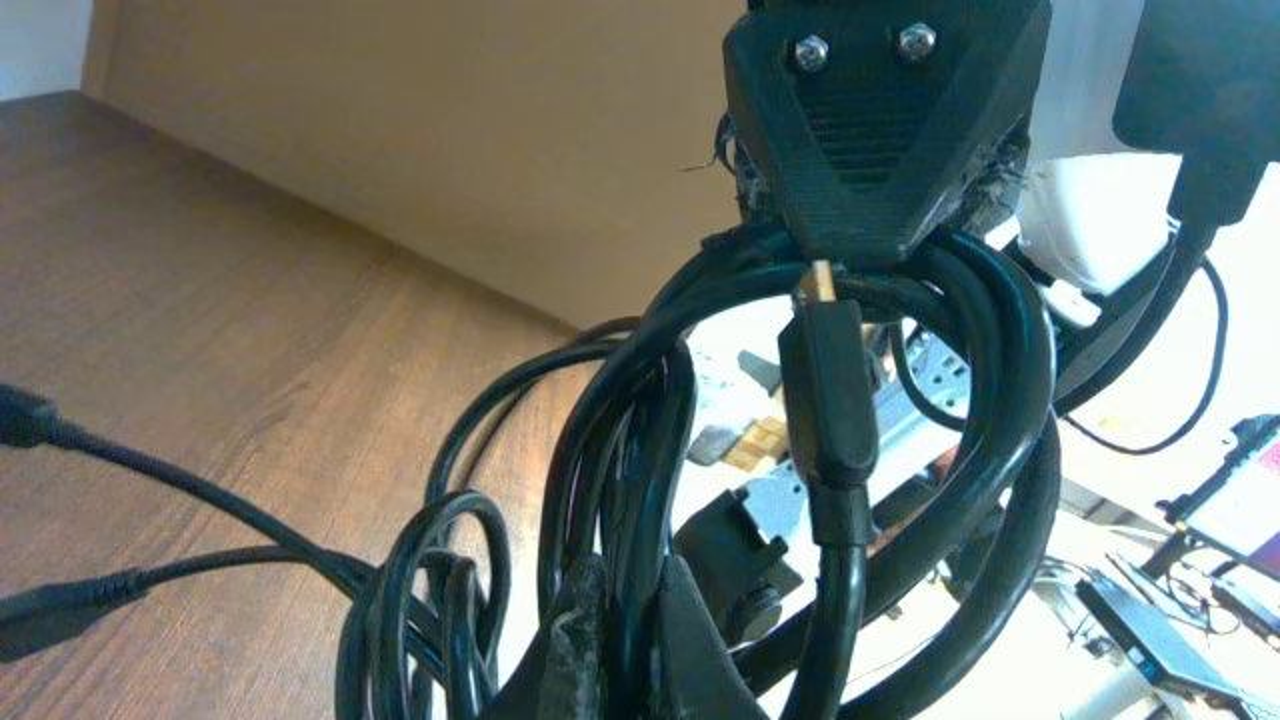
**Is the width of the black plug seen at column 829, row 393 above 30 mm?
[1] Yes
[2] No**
2

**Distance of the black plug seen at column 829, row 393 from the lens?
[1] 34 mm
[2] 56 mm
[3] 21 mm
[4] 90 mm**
4

